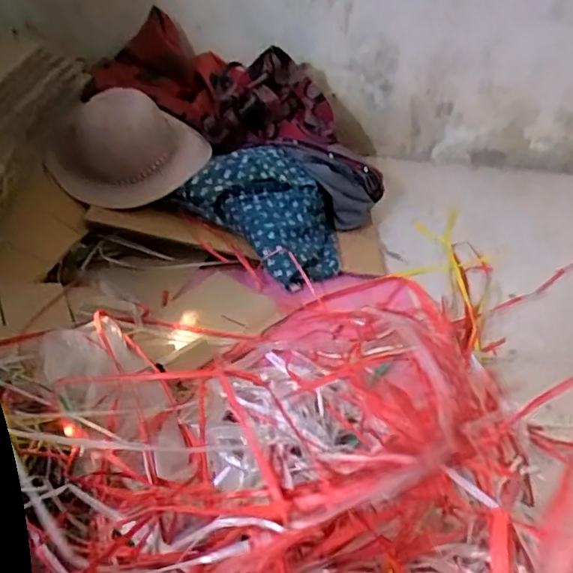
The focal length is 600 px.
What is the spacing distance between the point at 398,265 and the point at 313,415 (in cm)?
46.4

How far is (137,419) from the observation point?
2.332ft

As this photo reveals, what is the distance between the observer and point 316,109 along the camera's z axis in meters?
1.302

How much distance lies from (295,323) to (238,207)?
0.253 metres

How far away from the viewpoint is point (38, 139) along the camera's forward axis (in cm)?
100.1

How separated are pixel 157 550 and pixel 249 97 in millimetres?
833

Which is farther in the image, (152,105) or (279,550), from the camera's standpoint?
(152,105)

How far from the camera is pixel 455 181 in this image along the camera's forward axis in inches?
57.39

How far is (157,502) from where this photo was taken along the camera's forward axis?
602 mm

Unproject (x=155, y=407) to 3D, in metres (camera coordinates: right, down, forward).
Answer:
(-0.161, 0.149, 0.740)

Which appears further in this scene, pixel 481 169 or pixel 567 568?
pixel 481 169

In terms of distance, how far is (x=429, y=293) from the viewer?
3.606ft

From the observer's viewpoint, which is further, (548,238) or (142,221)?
(548,238)

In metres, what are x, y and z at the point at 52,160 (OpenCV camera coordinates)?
(-0.404, -0.218, 1.035)

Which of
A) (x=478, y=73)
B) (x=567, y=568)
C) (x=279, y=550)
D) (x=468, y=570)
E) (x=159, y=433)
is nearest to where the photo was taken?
(x=567, y=568)

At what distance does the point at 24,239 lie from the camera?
97.1 cm

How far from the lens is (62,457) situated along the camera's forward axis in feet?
2.144

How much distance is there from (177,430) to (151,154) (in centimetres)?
59.1

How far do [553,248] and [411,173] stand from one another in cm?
40.9

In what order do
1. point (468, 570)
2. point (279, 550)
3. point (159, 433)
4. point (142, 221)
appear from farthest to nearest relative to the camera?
point (142, 221)
point (159, 433)
point (468, 570)
point (279, 550)

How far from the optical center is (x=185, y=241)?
42.28 inches

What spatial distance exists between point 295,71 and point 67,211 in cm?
56.2

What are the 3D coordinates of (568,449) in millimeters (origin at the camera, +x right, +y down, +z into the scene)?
(401, 232, 854)
